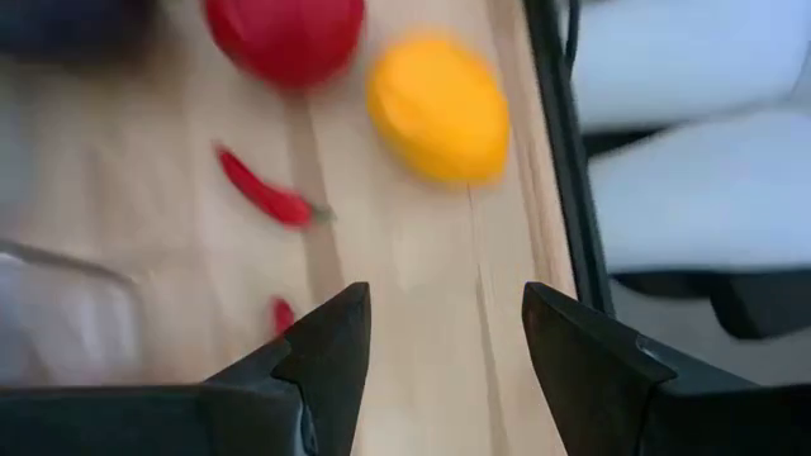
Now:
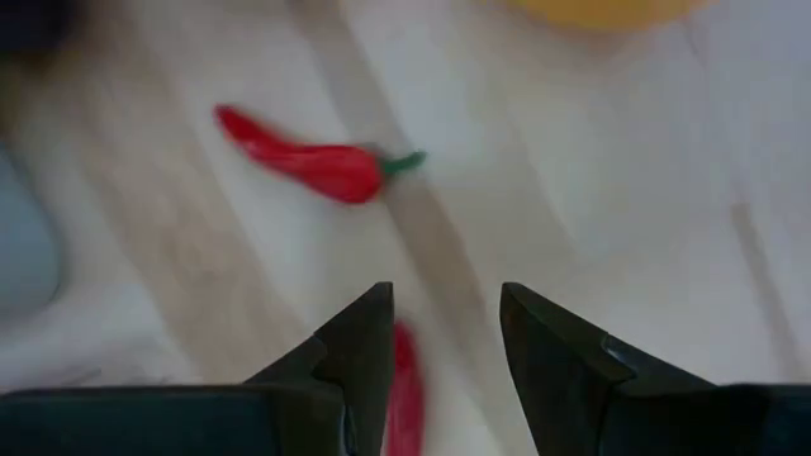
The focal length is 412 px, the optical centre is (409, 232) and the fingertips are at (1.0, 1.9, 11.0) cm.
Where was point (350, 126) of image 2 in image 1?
[296, 182]
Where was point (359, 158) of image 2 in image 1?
[297, 201]
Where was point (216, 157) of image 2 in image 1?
[199, 171]
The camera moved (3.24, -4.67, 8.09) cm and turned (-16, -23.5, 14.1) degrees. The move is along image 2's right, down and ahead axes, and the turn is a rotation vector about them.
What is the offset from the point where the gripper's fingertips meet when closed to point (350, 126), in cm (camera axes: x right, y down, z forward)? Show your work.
Same point in image 1: (296, 182)
Lens distortion: small
Without the rotation = (296, 182) rotated by (16, 23.5, -14.1) degrees = (442, 71)
Disparity in x = 442 - 350 = 92 px
Pixels from centre = 442 - 409 = 33 px
Depth = (focal length * move right - pixels from centre * move ahead) / disparity = (412 * 3.24 - 33 * 8.09) / 92 = (1334.88 - 266.97) / 92 = 1067.91 / 92 = 11.6 cm
Right of the camera = (x - centre x) * depth / focal length = (350 - 409) * 11.6 / 412 = -1.7 cm
Down from the camera = (y - centre y) * depth / focal length = (126 - 232) * 11.6 / 412 = -3.0 cm
Offset = (right, down, depth) - fingertips = (-1.7, -3.0, 11.6) - (1.0, 1.9, 11.0) = (-2.7, -4.9, 0.6) cm
Between the fingers? no
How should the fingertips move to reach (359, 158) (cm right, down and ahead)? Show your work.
Same point in image 1: (297, 201)
Lens distortion: small
Without the rotation = (297, 201) rotated by (16, 23.5, -14.1) degrees = (448, 90)
Disparity in x = 448 - 359 = 89 px
Pixels from centre = 448 - 409 = 39 px
Depth = (focal length * move right - pixels from centre * move ahead) / disparity = (412 * 3.24 - 39 * 8.09) / 89 = (1334.88 - 315.51) / 89 = 1019.37 / 89 = 11.5 cm
Right of the camera = (x - centre x) * depth / focal length = (359 - 409) * 11.5 / 412 = -1.4 cm
Down from the camera = (y - centre y) * depth / focal length = (158 - 232) * 11.5 / 412 = -2.1 cm
Offset = (right, down, depth) - fingertips = (-1.4, -2.1, 11.5) - (1.0, 1.9, 11.0) = (-2.4, -4.0, 0.5) cm
Between the fingers? no
